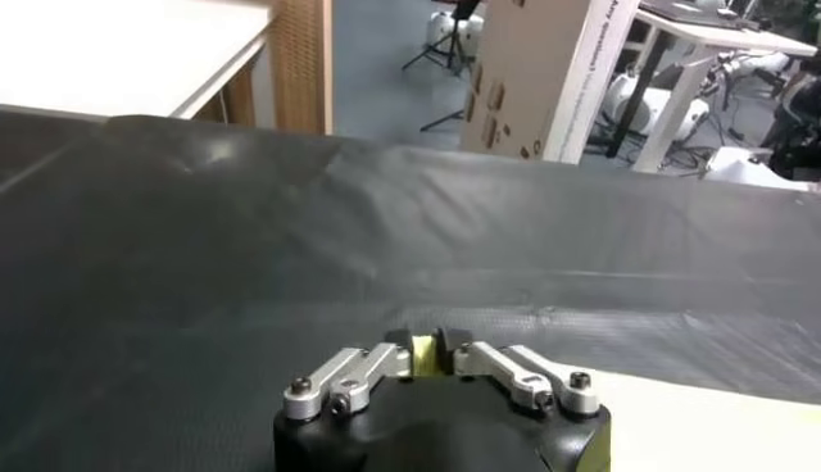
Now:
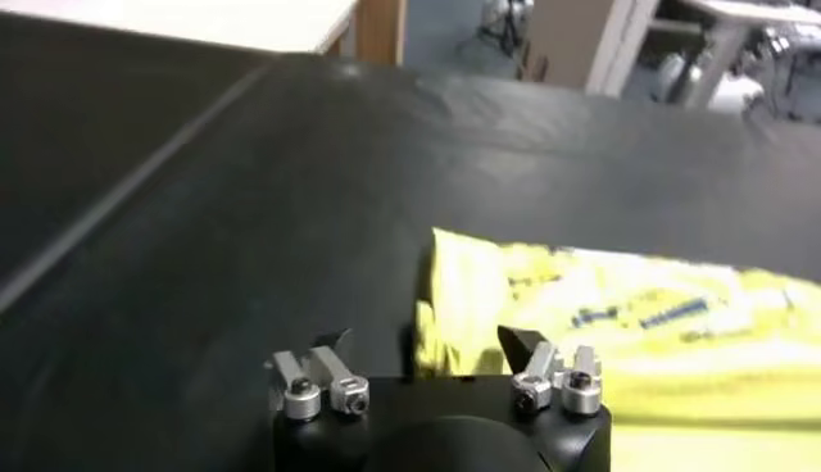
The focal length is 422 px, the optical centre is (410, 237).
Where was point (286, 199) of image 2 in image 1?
out of view
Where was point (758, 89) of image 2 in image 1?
[706, 108]
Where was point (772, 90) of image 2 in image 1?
[714, 106]
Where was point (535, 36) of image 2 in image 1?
[488, 63]
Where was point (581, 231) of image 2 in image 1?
out of view
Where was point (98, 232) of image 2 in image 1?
out of view
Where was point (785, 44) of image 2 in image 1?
[736, 65]
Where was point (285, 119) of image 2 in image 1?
[48, 280]
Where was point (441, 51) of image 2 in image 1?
[387, 72]
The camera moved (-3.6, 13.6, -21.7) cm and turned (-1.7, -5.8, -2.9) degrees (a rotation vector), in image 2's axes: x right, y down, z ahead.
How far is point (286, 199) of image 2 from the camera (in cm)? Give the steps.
Same point in image 1: out of view, so can't triangulate
Estimated depth: about 35.9 cm
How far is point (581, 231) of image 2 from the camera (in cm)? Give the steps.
Same point in image 1: out of view, so can't triangulate
Estimated depth: about 36.5 cm
